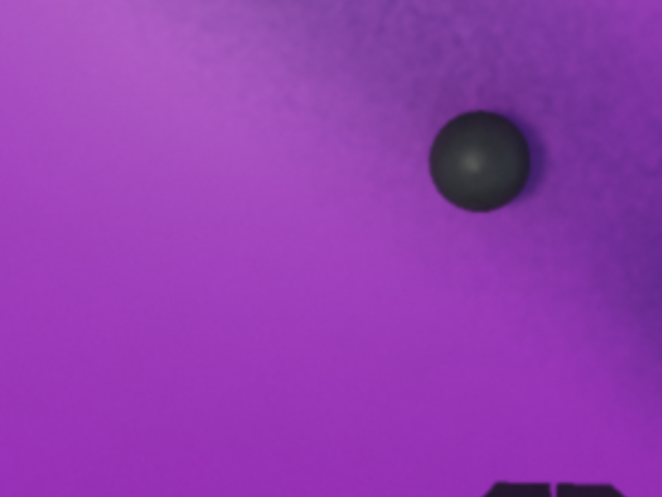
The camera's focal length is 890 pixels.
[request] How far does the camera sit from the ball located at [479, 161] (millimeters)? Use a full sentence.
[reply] The ball located at [479, 161] sits 319 millimetres from the camera.
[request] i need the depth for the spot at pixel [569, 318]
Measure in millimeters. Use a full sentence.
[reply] The range from the camera to the spot at pixel [569, 318] is 371 millimetres.
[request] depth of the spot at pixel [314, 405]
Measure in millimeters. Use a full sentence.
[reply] The spot at pixel [314, 405] lies at roughly 403 millimetres from the camera.
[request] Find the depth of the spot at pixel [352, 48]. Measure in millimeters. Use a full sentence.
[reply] The spot at pixel [352, 48] lies at roughly 355 millimetres from the camera.
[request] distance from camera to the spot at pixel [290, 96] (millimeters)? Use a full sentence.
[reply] The camera's distance to the spot at pixel [290, 96] comes out to 365 millimetres.
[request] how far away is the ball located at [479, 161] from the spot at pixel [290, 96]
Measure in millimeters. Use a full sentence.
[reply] The estimated distance from the ball located at [479, 161] to the spot at pixel [290, 96] is 89 millimetres.
